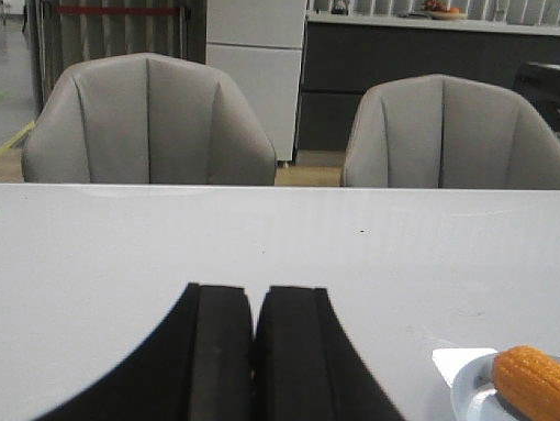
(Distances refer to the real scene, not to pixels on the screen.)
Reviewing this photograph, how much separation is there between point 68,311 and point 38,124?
1.955ft

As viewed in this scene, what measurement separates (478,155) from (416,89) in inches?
7.41

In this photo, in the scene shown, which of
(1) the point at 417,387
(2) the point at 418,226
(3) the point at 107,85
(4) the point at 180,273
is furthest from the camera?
(3) the point at 107,85

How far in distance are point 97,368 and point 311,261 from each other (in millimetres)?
304

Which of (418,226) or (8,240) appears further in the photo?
(418,226)

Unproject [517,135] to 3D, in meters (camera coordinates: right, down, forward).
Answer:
(0.484, -0.152, 1.124)

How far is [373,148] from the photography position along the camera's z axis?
1.087 meters

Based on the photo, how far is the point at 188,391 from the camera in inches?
3.17

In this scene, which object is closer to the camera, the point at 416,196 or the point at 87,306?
the point at 87,306

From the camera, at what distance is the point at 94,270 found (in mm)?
612

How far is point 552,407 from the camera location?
422 millimetres

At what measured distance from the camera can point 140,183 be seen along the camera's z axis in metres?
1.152

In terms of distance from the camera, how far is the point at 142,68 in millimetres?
1137

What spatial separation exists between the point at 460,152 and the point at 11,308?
36.48 inches

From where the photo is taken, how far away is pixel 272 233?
0.748m

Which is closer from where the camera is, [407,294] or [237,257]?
[407,294]

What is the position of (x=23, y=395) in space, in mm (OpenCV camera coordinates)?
(-203, 146, 423)

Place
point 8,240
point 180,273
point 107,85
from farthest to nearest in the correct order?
point 107,85 → point 8,240 → point 180,273

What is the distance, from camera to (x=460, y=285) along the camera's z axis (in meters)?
0.654

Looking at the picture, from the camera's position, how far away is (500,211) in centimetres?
90.2

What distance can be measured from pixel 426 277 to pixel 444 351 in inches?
5.85

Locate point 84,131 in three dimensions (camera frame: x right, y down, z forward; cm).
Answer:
(-39.4, -15.9, 106.9)

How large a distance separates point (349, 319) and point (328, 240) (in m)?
0.194
